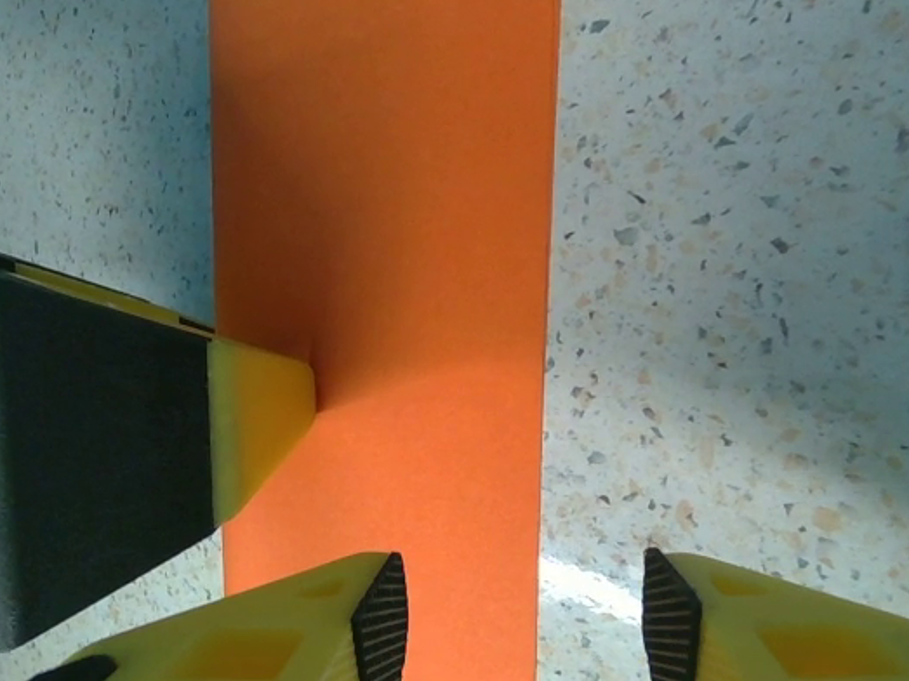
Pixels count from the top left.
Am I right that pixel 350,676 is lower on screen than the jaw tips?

yes

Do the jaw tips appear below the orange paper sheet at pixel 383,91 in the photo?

yes

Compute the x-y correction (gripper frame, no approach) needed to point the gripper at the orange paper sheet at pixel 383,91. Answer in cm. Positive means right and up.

(-3.2, 5.4)

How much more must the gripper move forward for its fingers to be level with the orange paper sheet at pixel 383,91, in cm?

9.3

